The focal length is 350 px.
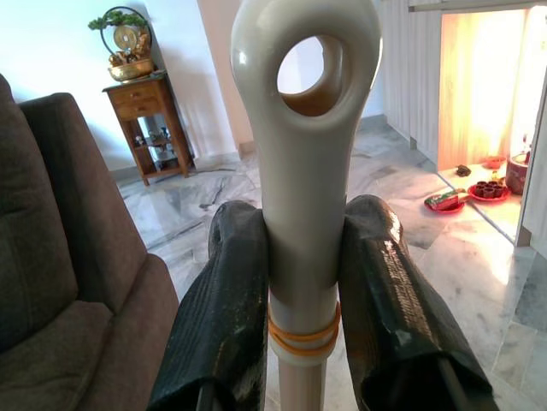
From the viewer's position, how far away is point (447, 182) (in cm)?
155.7

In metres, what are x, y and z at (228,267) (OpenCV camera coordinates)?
(-0.009, 0.012, 0.066)

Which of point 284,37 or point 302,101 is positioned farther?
point 302,101

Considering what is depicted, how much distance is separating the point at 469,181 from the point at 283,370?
1.625 metres

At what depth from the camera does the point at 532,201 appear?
105.0cm

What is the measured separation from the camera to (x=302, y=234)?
0.081 metres

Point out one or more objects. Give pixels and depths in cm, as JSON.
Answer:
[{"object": "cream broom handle", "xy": [304, 171], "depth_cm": 7.2}]

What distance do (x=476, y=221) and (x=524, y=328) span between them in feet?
1.610

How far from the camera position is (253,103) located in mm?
66

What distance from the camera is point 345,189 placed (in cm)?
8.1

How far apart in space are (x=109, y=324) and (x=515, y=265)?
1.138 m

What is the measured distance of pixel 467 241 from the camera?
3.997ft

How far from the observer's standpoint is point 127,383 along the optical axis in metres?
0.546

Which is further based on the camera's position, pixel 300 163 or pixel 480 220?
pixel 480 220

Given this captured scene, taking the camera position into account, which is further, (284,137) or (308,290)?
(308,290)

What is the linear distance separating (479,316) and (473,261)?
0.235 metres

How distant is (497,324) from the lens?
91.6cm

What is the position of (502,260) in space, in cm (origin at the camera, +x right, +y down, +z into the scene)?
(72.4, 18.1, 110.4)
